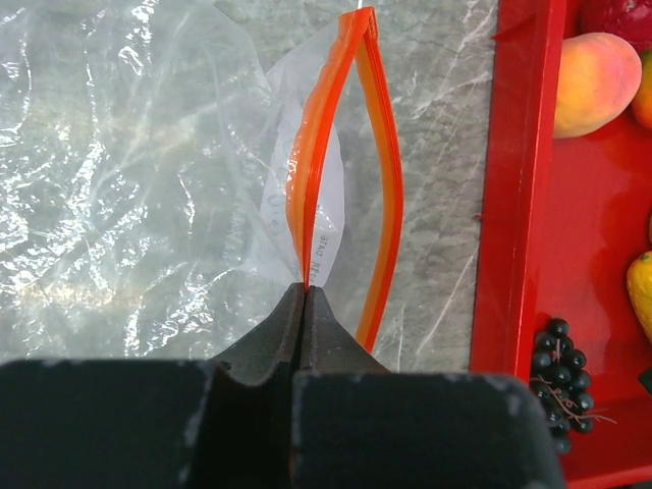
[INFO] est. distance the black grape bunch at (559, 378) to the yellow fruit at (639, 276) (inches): 5
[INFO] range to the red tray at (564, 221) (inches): 14
